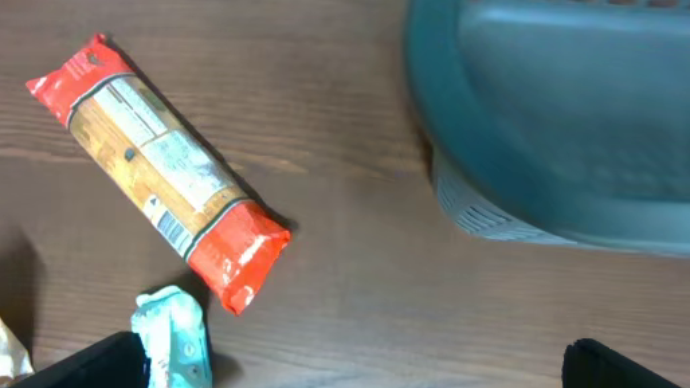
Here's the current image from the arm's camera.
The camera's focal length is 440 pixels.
Prompt: Along the viewing direction, how far away is the spot at pixel (x=341, y=51)?
Response: 18.0 inches

Prompt: So how far away from us is the spot at pixel (x=544, y=184) in this picture?
Response: 5.2 inches

Prompt: Depth reading at the spot at pixel (x=561, y=306)?
Response: 15.2 inches

Prompt: Work out how far the spot at pixel (x=602, y=195) is from the camera's viewpoint.
Response: 5.1 inches

Prompt: What is the true 3D distance from the spot at pixel (x=602, y=195) to the spot at pixel (x=544, y=184)?
Response: 0.7 inches

Prompt: i need the depth for the spot at pixel (x=156, y=273)
Response: 16.1 inches

